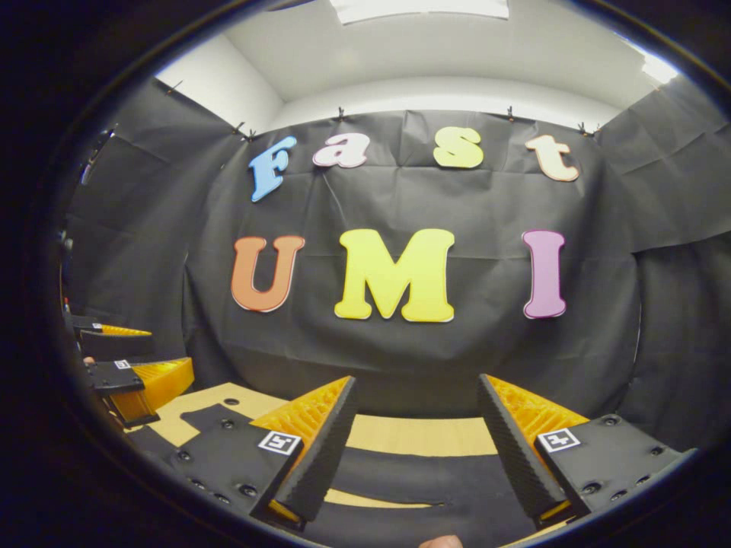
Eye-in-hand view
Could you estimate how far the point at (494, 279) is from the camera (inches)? ~27.4 inches
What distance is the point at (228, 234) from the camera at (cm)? ~86.9 centimeters
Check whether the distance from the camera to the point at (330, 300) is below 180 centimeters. Yes
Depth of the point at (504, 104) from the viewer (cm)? ~88.0 centimeters
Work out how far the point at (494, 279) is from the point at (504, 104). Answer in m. ~1.175 meters
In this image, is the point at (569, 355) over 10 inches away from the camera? Yes
